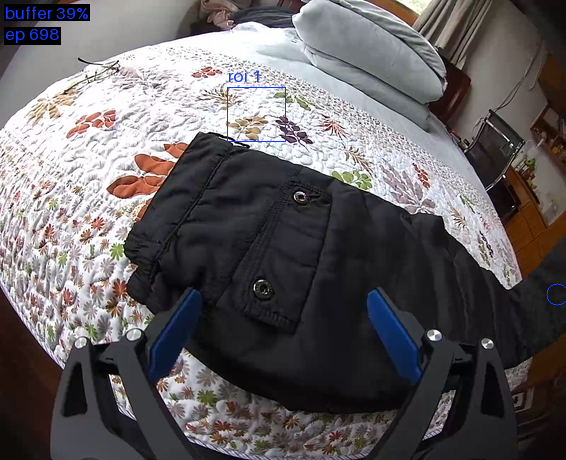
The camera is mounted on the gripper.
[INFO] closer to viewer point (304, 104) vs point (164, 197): point (164, 197)
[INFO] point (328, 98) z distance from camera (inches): 21.3
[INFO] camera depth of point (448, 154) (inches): 30.3
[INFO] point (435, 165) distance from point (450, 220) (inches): 11.9
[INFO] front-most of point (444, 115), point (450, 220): point (450, 220)
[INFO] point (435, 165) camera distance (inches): 23.3
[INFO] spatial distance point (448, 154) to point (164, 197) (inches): 44.6
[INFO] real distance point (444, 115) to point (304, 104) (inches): 74.7
